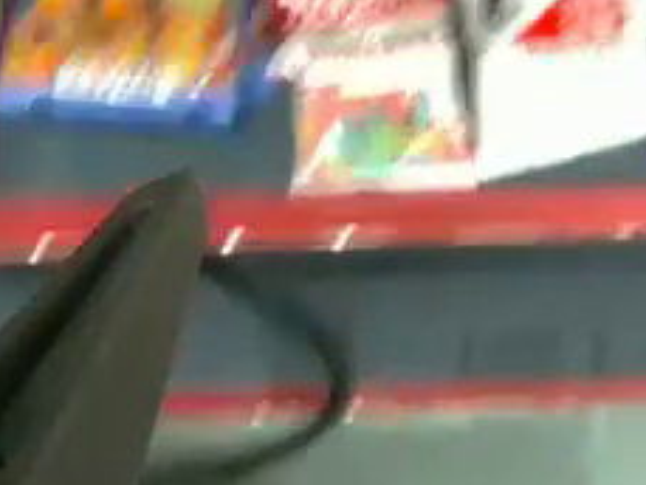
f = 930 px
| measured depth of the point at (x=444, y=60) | 62.3 cm |
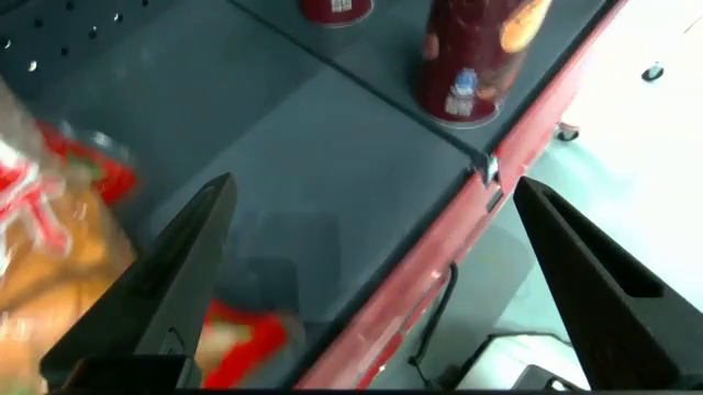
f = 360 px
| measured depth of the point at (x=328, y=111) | 27.0 cm |
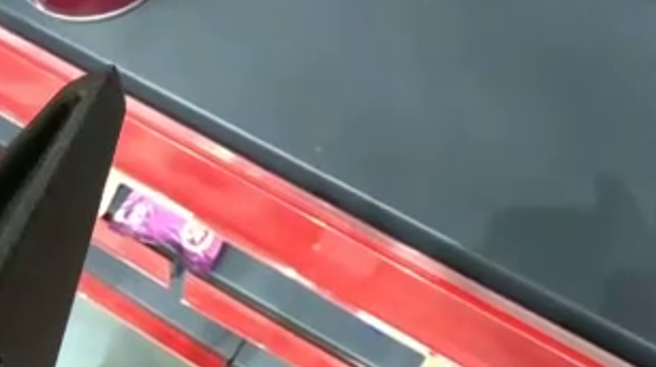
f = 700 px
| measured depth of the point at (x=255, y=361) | 101.5 cm |
